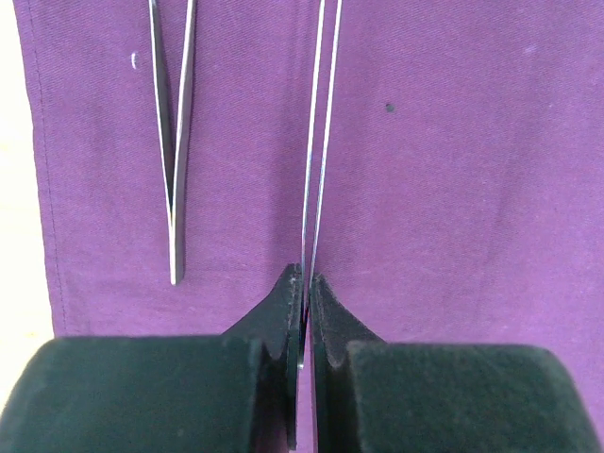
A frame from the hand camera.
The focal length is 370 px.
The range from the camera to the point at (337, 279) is 0.16 m.
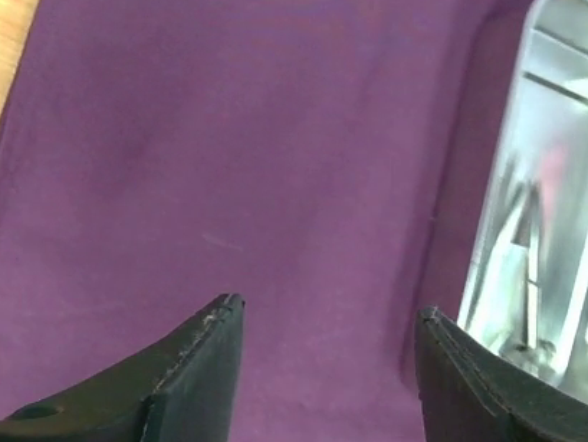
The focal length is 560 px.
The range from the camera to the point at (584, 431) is 0.07 m.
